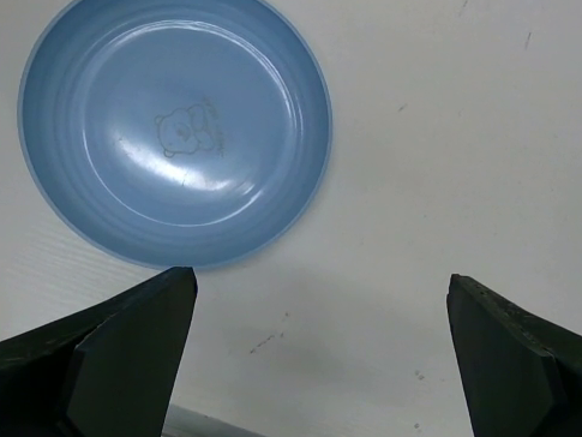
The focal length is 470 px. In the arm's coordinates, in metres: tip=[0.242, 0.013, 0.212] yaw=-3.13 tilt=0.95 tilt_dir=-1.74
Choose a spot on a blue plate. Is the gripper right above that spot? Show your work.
Blue plate: at (175, 115)
Spot straight below the gripper: (260, 263)
Offset right in the image ≈ -0.062 m
Offset up in the image ≈ 0.102 m
Image right, in the arm's axes = (cos(yaw), sin(yaw)) = (cos(-3.13), sin(-3.13)) = (-1.000, -0.012)
Image up, in the arm's axes = (-sin(yaw), cos(yaw)) = (0.012, -1.000)
Move = offset right × image right + offset up × image up = -0.062 × (-1.000, -0.012) + 0.102 × (0.012, -1.000) = (0.063, -0.101) m
Goal = tip + move = (0.242, 0.013) + (0.063, -0.101) = (0.305, -0.088) m
Distance to move = √(0.063² + (-0.101)²) = 0.119 m
Lined up (within 0.02 m)? 0.119 ≥ 0.02, so no
